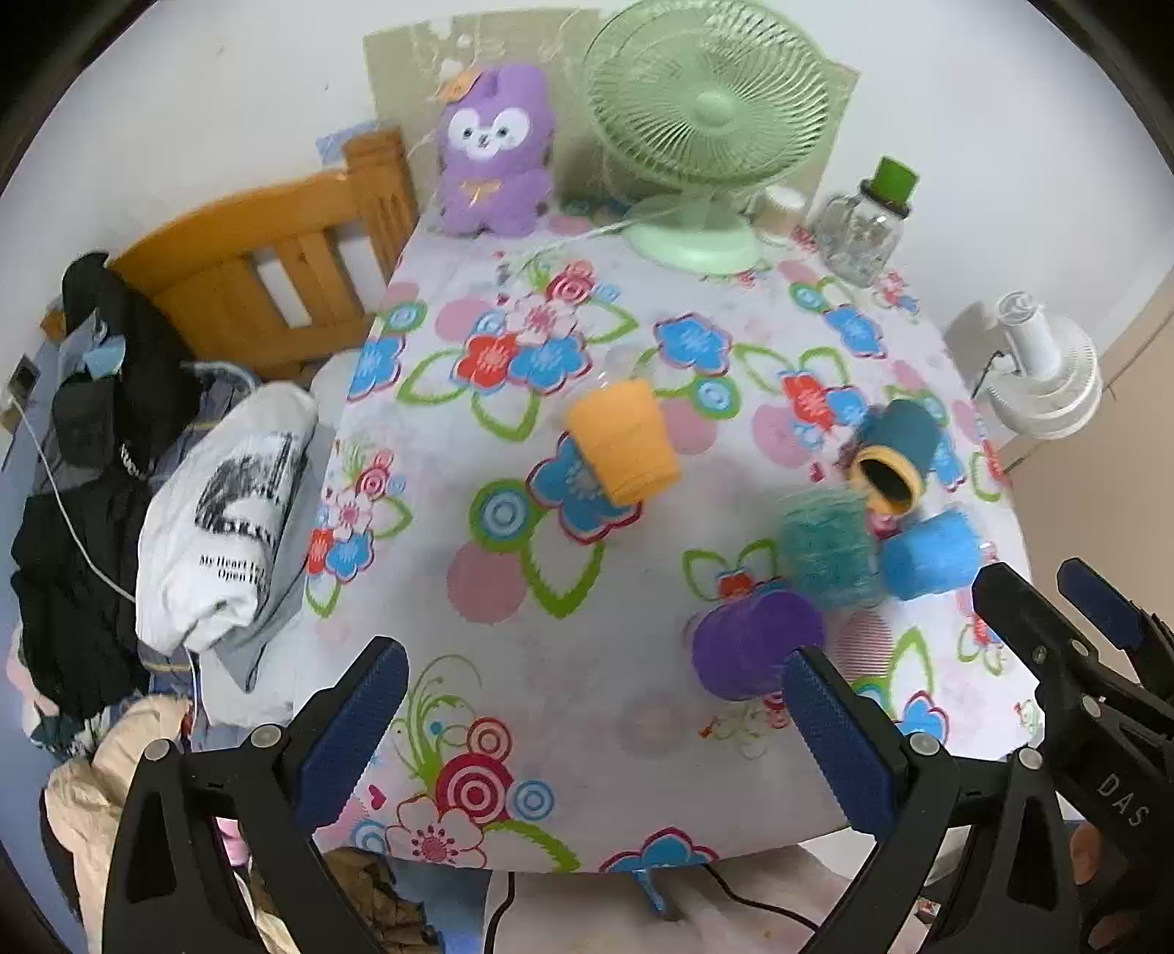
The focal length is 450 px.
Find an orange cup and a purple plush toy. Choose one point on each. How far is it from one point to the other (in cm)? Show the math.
Orange cup: pixel (617, 428), depth ≈ 29.1 cm
Purple plush toy: pixel (495, 137), depth ≈ 35.6 cm
Offset across the image ≈ 37.2 cm
Depth offset = 35.6 − 29.1 = 6.5 cm
Distance = √(offset across the image² + depth offset²) = √(37.2² + 6.5²) = 37.8 cm
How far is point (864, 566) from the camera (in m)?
0.263
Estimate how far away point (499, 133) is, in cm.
35.4
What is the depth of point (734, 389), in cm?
38.3
